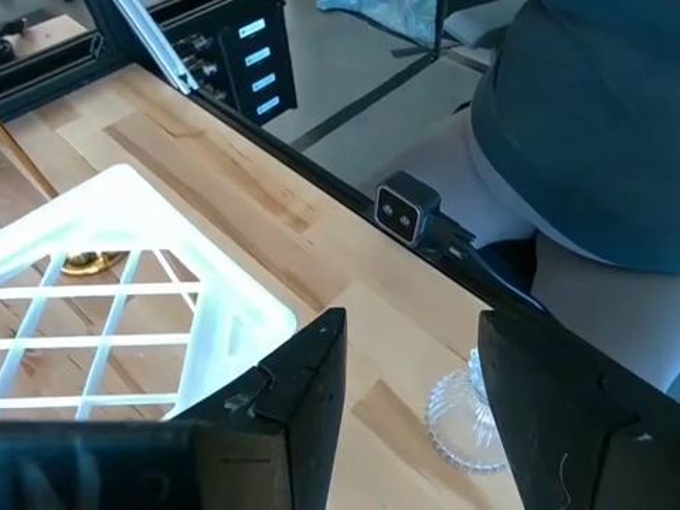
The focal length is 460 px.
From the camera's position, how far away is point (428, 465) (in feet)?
0.963

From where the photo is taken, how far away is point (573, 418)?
0.208ft

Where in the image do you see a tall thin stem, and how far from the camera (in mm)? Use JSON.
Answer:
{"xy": [21, 153], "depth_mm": 345}

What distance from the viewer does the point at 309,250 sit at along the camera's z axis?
405 millimetres

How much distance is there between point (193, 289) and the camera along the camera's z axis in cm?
21.1

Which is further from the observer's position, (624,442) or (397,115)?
(397,115)

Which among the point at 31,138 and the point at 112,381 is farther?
the point at 31,138

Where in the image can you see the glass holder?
(462,417)

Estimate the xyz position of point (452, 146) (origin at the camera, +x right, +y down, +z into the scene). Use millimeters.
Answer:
(180, -173, 722)

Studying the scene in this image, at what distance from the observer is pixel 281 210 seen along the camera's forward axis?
1.428 feet

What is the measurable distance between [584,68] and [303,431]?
1.814ft

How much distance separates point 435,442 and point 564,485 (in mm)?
253

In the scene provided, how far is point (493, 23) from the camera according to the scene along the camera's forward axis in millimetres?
827

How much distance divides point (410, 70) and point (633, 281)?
186.1 centimetres

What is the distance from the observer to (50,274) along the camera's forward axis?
0.222m

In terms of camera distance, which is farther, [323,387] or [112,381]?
[112,381]

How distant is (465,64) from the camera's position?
7.161 ft

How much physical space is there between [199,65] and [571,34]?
48.6 centimetres

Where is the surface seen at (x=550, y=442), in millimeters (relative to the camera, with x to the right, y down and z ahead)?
(34, 30, 70)
